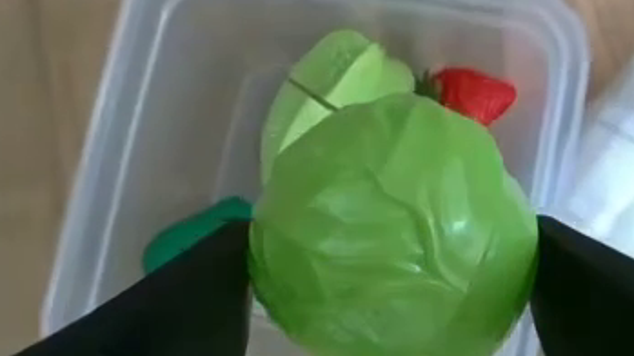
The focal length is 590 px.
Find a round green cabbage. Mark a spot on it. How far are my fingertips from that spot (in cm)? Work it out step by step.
Where the fingertips would meet: pixel (397, 243), depth ≈ 10.9 cm
Round green cabbage: pixel (393, 247), depth ≈ 8.5 cm
Ahead = object depth − fingertip depth = 8.5 − 10.9 = -2.4 cm
Right of the fingertips ≈ -0.3 cm
Down from the fingertips ≈ -0.3 cm
Total distance = √(ahead² + right² + down²) = √((-2.4)² + (-0.3)² + (-0.3)²) = 2.4 cm
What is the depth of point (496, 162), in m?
0.098
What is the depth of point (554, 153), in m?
0.188
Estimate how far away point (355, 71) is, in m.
0.225
